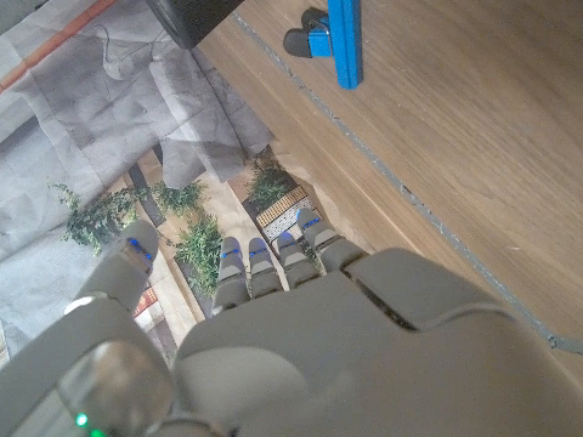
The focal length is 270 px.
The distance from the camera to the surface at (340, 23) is 20.6 cm.
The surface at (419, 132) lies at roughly 23.7 cm from the camera.
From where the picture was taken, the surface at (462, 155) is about 21.8 cm away.
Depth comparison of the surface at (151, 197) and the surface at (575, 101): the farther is the surface at (151, 197).
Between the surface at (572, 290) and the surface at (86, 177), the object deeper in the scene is the surface at (86, 177).
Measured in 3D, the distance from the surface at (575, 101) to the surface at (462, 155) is 7.6 cm.
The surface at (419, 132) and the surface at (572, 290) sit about 14.9 cm from each other.
